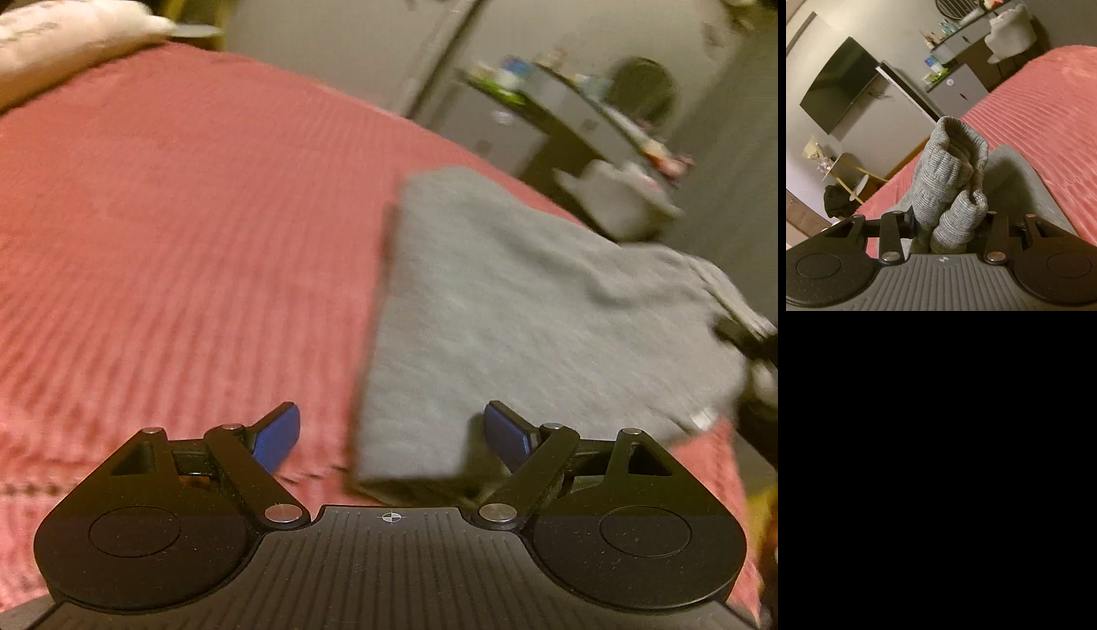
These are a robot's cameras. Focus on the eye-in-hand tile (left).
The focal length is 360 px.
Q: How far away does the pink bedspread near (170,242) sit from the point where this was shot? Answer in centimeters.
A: 21.3 centimeters
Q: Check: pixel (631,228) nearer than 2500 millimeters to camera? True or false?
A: True
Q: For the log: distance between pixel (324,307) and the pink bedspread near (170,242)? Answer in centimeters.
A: 11.8 centimeters
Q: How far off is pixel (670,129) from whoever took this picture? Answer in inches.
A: 53.5 inches
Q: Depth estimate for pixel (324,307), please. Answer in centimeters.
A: 24.2 centimeters
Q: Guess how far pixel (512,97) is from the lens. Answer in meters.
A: 1.307 meters
